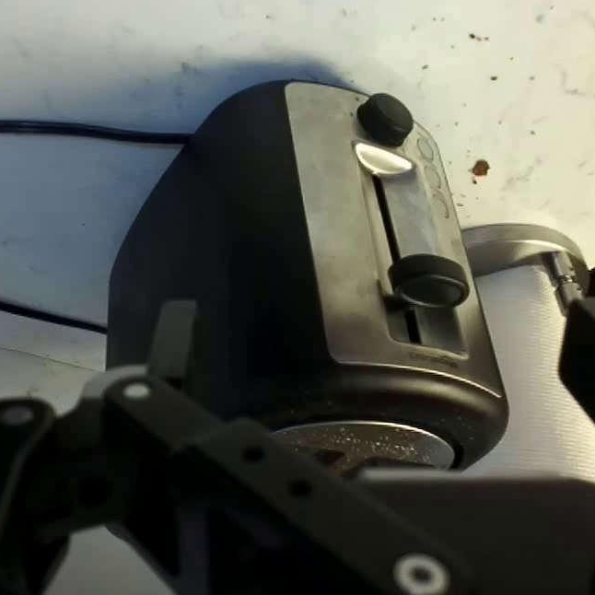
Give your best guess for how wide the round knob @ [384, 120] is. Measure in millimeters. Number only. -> 27
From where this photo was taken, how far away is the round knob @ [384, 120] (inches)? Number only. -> 13.1
